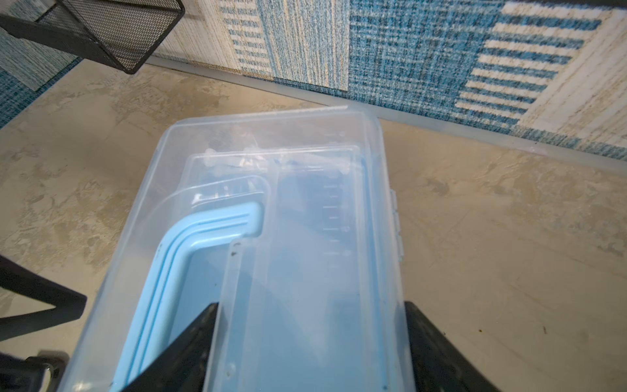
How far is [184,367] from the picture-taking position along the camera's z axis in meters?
0.066

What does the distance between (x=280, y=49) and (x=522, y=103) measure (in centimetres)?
30.8

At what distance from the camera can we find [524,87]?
0.230m

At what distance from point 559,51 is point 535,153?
0.094 metres

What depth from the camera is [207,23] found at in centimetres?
34.8

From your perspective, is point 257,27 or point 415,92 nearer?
point 415,92

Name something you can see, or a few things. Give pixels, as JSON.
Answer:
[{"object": "black wire rack", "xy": [112, 33]}]

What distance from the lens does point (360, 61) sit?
11.28 inches

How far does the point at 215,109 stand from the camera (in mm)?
343

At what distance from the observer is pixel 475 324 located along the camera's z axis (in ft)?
0.586

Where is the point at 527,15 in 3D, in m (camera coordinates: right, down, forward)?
(0.187, -0.143, 0.189)

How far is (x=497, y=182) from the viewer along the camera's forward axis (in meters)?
0.227

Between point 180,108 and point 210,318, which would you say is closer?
point 210,318

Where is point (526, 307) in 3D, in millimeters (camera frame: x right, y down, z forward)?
(175, 87, 178)

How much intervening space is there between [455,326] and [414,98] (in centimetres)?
24.8

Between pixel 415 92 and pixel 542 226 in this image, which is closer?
pixel 542 226

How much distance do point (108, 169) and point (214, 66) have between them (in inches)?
9.26

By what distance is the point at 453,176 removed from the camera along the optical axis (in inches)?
9.29
